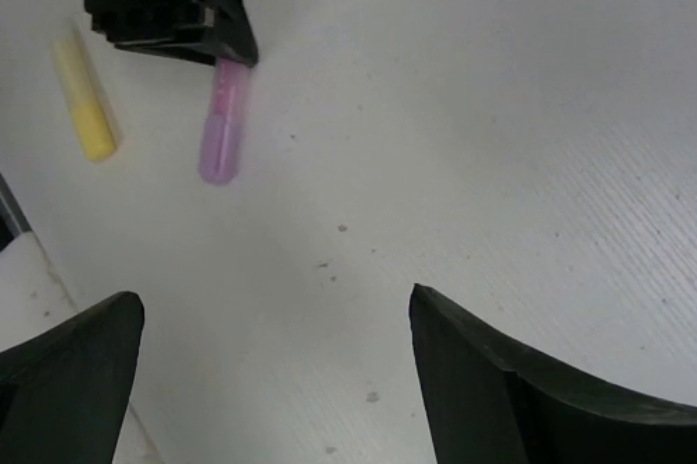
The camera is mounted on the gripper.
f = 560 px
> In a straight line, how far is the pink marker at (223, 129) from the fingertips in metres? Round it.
0.25
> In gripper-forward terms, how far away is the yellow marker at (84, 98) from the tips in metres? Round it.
0.26
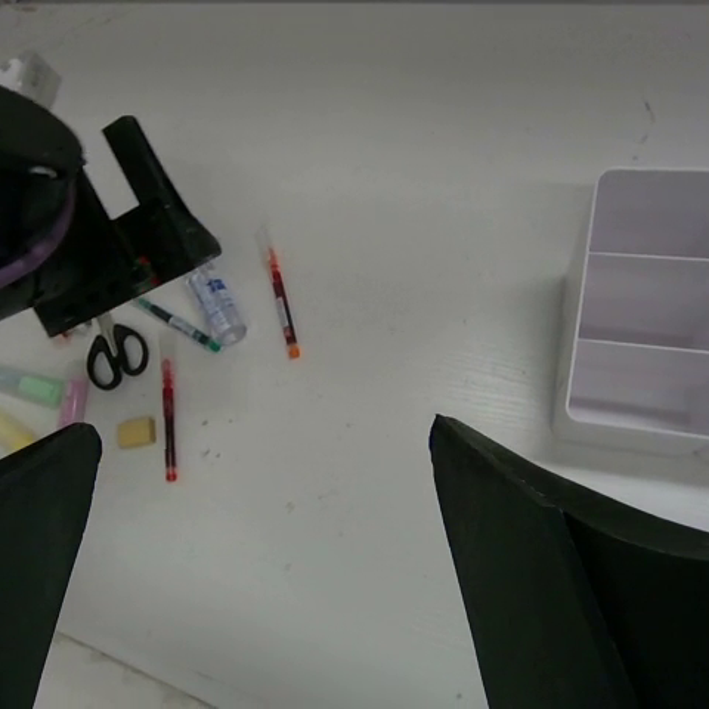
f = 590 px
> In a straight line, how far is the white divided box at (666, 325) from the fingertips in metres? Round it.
0.38
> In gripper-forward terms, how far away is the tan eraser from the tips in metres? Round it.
0.21
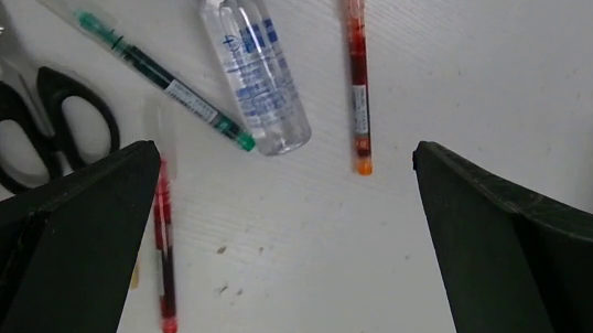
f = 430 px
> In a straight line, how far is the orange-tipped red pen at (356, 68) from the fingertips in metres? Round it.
0.12
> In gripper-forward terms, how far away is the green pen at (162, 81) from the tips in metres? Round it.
0.07
